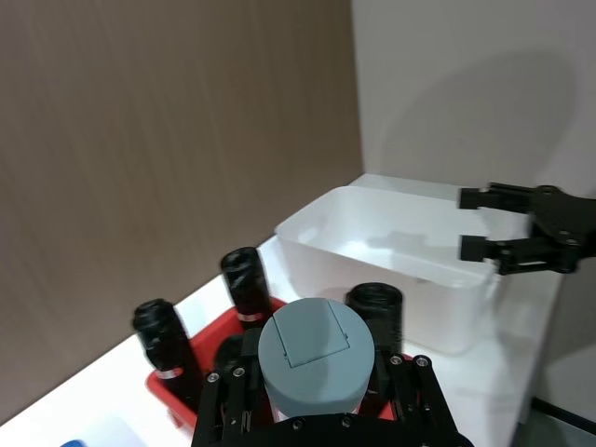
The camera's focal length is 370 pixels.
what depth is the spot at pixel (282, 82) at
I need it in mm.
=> Maybe 716 mm.
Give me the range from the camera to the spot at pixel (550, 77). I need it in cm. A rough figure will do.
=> It's 66 cm away.
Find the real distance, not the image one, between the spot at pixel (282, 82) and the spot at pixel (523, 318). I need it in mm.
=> 569 mm
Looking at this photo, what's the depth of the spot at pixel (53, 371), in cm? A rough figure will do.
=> I'd estimate 49 cm.
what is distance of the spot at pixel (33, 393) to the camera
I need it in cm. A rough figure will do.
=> Approximately 47 cm.
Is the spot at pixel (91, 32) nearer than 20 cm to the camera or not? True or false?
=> false
